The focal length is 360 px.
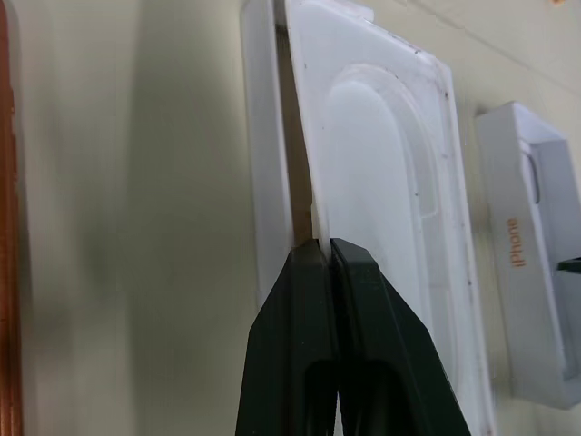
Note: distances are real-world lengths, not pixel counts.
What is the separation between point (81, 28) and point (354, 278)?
108mm

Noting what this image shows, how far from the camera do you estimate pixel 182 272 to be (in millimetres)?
111

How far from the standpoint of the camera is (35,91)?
0.096 m

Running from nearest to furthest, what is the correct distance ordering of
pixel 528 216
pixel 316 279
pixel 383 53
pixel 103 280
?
1. pixel 316 279
2. pixel 103 280
3. pixel 383 53
4. pixel 528 216

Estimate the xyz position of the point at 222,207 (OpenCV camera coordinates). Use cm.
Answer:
(-2.3, -0.4, 12.2)

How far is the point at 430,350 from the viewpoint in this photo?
61 millimetres

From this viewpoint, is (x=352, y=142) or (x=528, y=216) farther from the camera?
(x=528, y=216)

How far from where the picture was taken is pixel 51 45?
100 mm

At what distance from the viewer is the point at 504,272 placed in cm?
26.2

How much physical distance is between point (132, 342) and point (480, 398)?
14.7cm

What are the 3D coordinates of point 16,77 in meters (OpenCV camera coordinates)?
(-0.072, -0.038, 0.093)

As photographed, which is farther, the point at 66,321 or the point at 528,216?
the point at 528,216

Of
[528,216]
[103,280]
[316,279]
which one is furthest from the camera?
[528,216]

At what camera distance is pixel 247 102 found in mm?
135

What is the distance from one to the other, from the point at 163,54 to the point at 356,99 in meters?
0.072

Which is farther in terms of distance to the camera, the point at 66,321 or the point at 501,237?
the point at 501,237

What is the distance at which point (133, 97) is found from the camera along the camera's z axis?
0.113 meters

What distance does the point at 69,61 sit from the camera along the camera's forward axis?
10.2 centimetres

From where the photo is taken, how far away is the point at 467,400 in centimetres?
15.0

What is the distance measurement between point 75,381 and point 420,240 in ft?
0.431

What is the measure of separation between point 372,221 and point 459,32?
0.225 meters

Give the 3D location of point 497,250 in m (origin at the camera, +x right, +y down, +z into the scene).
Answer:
(0.155, 0.023, 0.266)

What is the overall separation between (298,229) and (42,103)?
0.258ft
